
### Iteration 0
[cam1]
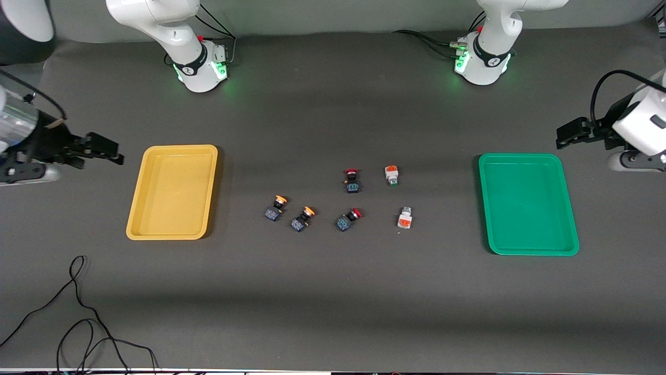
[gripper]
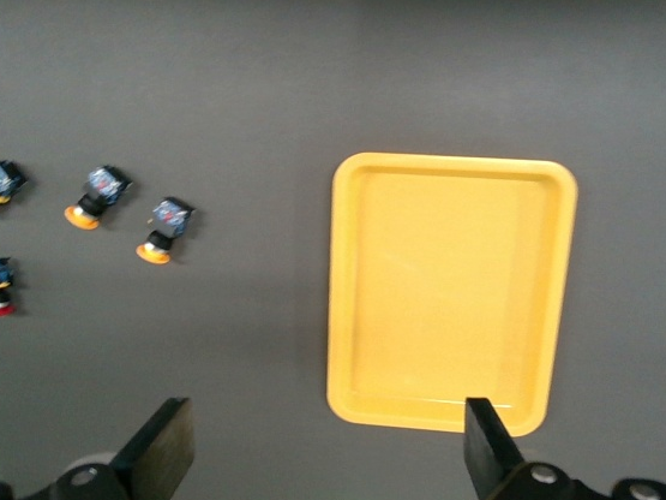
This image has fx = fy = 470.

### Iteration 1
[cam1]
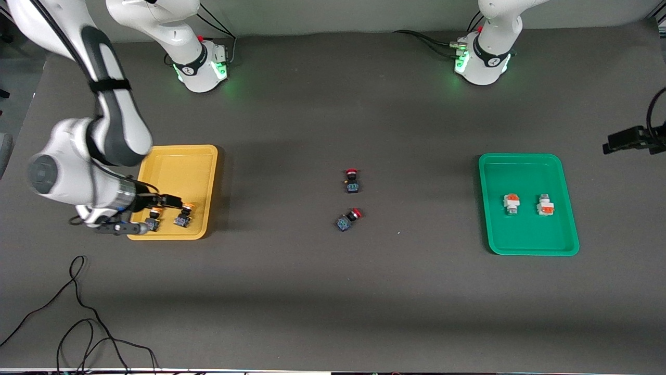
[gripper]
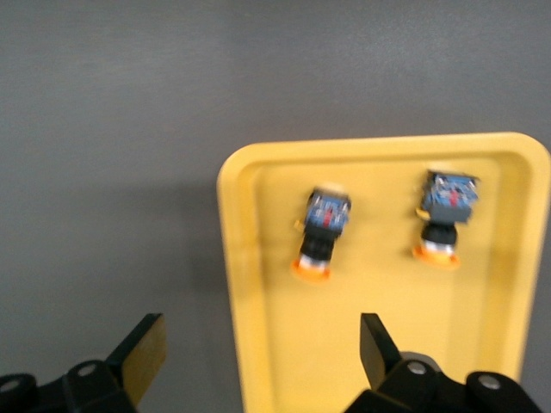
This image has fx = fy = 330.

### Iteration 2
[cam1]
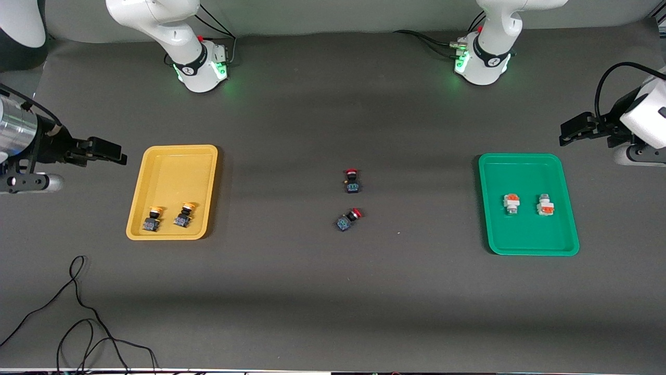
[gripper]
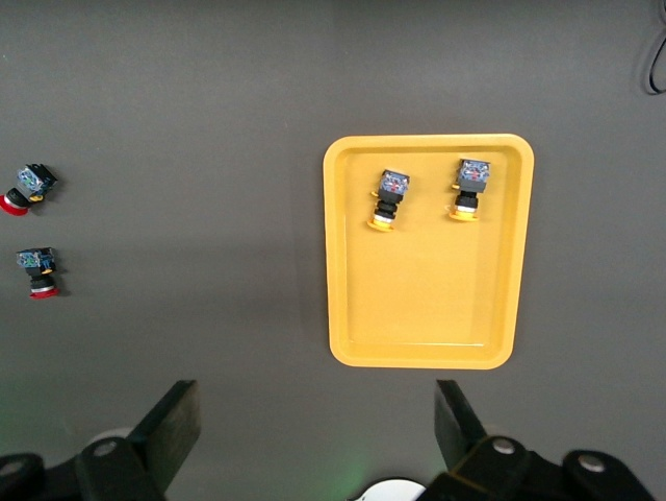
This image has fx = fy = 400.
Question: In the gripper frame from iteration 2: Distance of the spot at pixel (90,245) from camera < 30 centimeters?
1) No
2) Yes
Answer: 1) No

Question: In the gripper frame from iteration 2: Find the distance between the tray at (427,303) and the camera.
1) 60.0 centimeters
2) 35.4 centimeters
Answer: 1) 60.0 centimeters

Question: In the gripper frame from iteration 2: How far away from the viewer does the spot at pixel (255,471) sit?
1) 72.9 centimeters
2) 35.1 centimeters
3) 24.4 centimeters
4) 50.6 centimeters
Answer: 1) 72.9 centimeters

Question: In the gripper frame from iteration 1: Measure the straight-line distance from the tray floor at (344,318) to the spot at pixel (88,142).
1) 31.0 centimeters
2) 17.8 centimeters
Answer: 1) 31.0 centimeters

